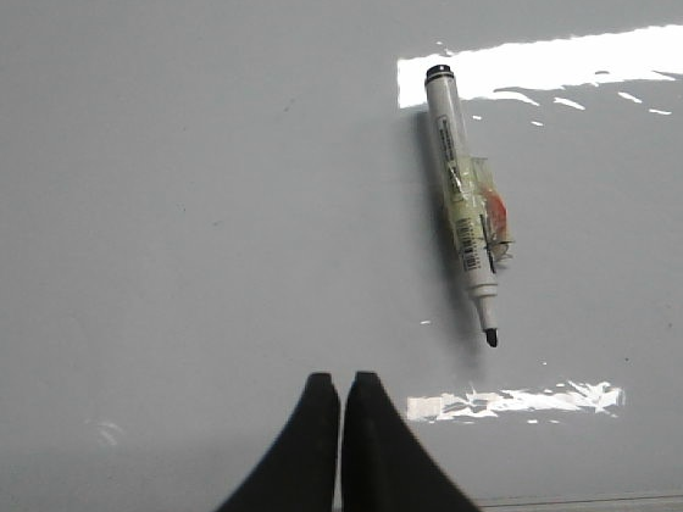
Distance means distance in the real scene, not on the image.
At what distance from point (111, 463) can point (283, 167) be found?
16.0 cm

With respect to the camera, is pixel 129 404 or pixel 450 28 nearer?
pixel 129 404

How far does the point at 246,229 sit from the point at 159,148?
66mm

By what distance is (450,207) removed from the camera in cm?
28.2

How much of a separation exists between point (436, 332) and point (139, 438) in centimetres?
14.2

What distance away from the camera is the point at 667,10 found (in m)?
0.326

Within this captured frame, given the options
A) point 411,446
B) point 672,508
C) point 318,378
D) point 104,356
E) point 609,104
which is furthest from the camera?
point 609,104

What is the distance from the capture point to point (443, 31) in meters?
0.329

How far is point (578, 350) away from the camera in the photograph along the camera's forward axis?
276mm

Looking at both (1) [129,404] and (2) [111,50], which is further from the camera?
(2) [111,50]

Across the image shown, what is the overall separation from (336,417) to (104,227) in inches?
9.51

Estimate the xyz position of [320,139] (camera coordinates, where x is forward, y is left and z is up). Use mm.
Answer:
(315, 11, 61)

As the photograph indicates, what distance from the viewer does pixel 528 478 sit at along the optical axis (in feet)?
0.857

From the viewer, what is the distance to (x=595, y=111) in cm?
31.2

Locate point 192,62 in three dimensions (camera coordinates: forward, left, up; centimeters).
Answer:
(32.9, 8.2, 10.6)

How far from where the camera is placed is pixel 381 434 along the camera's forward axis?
0.090 m

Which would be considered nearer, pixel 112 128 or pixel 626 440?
pixel 626 440

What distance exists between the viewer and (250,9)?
0.337 metres

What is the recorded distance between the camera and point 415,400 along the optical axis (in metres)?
0.274

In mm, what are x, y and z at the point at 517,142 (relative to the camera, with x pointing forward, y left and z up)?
(310, -91, 59)

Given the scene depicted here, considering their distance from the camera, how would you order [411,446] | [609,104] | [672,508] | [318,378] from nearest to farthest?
[411,446] < [318,378] < [672,508] < [609,104]

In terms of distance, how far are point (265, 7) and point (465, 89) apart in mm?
121

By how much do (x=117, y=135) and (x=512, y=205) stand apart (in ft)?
0.682
